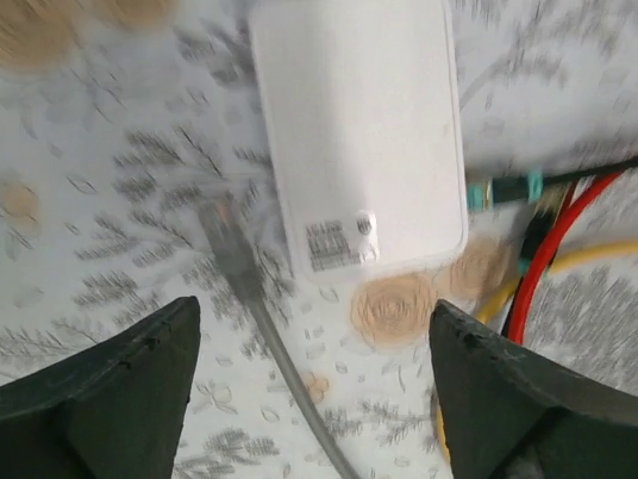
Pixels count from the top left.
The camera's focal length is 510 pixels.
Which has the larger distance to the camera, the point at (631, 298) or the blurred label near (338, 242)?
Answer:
The point at (631, 298)
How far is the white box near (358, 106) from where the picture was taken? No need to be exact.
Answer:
19 cm
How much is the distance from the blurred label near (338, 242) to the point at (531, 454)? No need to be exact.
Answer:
13 cm
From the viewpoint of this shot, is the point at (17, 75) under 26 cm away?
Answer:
Yes
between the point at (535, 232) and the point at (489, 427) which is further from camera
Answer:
The point at (535, 232)
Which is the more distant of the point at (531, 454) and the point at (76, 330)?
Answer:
The point at (76, 330)
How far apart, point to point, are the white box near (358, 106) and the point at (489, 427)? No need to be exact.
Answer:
13 cm
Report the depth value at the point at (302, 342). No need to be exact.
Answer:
23 cm
